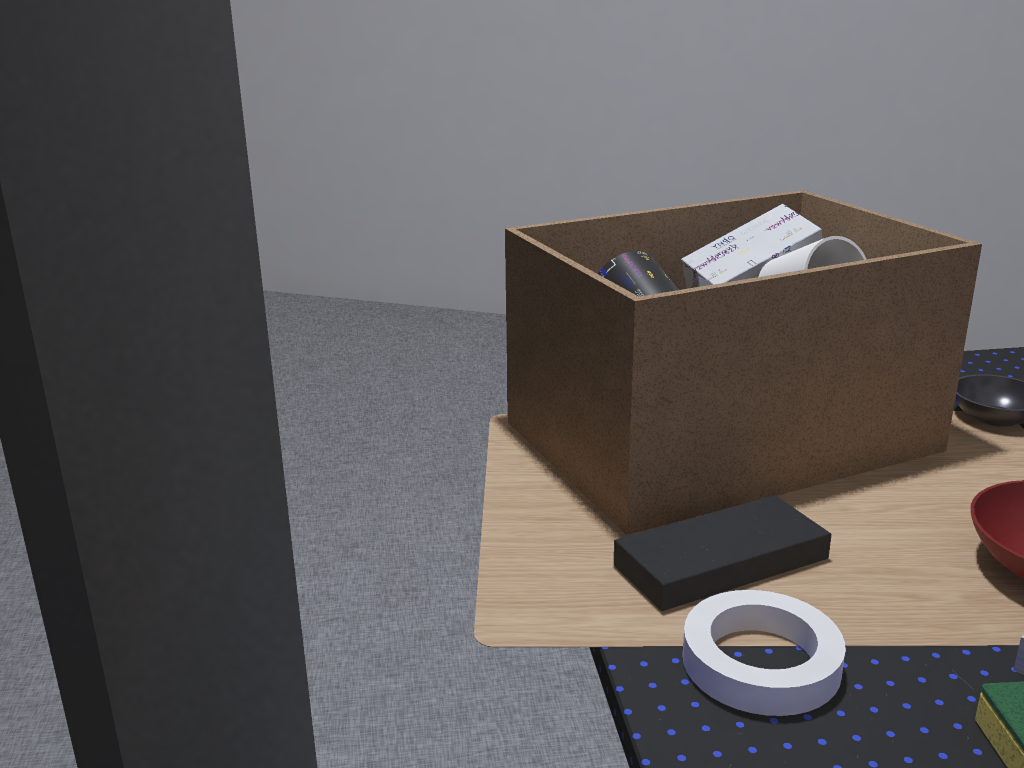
Measured from the camera, the farther of the bowl near [992, 396] and the point at [810, 310] is the bowl near [992, 396].
The vector from the bowl near [992, 396] to the box near [720, 551] has a length of 501 mm.
The camera is separated from the point at [994, 549] by 822 mm.
The nearer to the camera, of the point at [964, 110] and the box near [720, 551], is the box near [720, 551].
